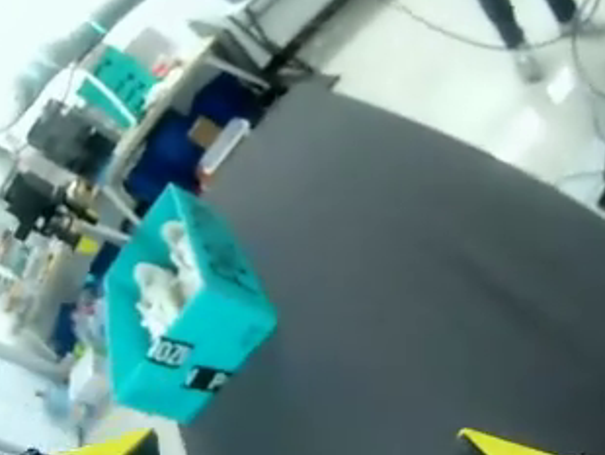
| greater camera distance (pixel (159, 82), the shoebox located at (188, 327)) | pixel (159, 82) |
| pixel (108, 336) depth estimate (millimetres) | 722 |
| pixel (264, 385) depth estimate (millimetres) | 604 |
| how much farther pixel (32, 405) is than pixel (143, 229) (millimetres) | 1658 |
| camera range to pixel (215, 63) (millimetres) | 2535 |
